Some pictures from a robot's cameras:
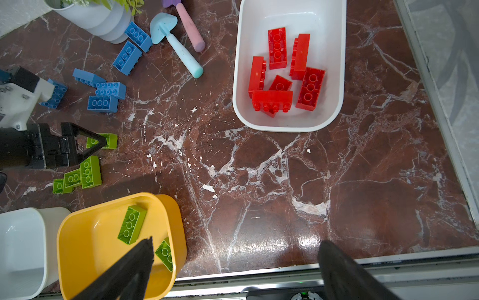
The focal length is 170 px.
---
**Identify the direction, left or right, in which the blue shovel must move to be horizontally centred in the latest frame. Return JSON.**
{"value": "right"}

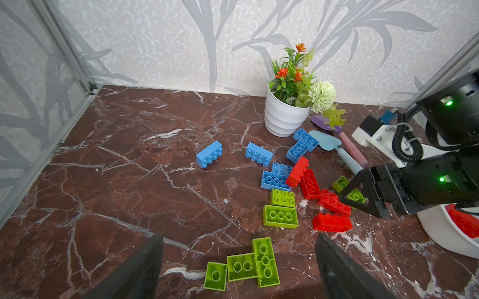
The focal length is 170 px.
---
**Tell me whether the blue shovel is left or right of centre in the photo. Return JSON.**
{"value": "right"}

